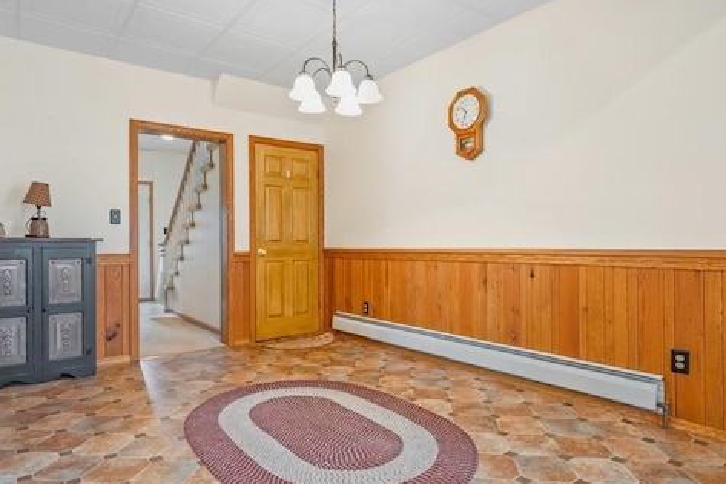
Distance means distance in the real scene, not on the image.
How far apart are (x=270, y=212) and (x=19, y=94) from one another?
2391mm

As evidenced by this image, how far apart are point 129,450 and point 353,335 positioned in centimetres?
287

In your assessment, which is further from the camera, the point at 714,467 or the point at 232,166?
the point at 232,166

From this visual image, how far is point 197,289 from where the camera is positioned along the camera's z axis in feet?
19.1

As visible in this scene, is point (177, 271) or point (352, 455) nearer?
point (352, 455)

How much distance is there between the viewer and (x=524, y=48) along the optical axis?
3400 mm

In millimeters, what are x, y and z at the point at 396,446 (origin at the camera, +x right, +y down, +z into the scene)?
(173, 1062, 2382)

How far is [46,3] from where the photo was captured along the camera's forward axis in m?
3.09

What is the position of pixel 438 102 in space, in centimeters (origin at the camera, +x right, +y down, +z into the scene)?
(66, -123, 404)

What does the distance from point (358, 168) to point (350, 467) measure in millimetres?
3354

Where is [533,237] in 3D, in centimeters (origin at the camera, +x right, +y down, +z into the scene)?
(125, -3, 338)

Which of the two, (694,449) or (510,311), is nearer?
(694,449)

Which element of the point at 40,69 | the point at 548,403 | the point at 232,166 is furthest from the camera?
the point at 232,166

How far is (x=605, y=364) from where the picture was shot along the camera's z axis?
2985 millimetres

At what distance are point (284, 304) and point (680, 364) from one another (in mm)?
3631

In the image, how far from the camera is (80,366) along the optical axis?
3.56m

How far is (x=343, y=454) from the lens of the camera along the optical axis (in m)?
2.30

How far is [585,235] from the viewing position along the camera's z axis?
3090 mm

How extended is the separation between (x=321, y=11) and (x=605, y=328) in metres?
2.90

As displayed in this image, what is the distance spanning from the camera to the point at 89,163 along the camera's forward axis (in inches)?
155

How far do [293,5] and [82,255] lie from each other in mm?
2498

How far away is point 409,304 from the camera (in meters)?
4.36

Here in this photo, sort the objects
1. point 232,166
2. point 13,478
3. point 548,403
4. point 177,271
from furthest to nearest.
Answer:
point 177,271 → point 232,166 → point 548,403 → point 13,478
